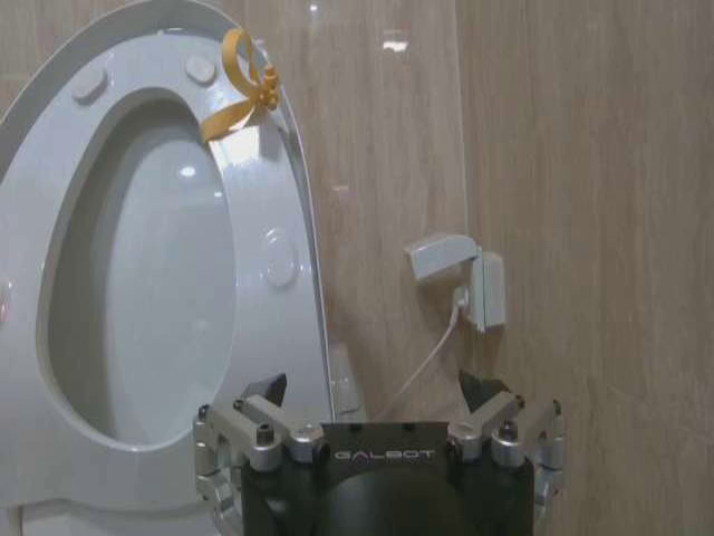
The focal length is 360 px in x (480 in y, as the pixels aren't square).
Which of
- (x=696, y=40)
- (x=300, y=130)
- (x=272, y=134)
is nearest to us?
(x=696, y=40)

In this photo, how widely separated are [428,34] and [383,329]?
0.410 metres

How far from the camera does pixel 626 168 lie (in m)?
0.323

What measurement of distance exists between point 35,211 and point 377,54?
0.526 metres

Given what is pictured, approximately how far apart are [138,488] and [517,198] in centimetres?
53.9

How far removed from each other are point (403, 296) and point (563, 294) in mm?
269

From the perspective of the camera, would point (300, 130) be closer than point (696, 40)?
No

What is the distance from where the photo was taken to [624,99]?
1.047ft

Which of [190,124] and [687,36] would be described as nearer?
[687,36]

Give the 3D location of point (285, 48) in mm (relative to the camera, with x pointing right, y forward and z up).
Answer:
(-137, 638, 304)

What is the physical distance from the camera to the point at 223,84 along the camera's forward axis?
0.418 m

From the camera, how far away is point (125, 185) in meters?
0.435

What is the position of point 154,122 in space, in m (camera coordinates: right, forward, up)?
(-0.257, 0.442, 0.143)

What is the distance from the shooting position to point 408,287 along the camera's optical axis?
2.101ft

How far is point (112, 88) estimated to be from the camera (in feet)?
1.383

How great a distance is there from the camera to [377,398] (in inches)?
24.85

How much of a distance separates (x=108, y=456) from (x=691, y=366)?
0.517m

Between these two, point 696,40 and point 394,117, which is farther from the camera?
point 394,117

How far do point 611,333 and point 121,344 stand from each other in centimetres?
53.9

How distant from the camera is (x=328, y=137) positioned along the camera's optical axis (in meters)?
0.639

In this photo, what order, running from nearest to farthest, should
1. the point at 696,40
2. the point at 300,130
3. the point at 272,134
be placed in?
the point at 696,40 < the point at 272,134 < the point at 300,130

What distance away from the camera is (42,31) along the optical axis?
1.995 feet

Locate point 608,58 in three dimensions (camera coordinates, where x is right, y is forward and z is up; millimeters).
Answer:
(230, 333, 152)
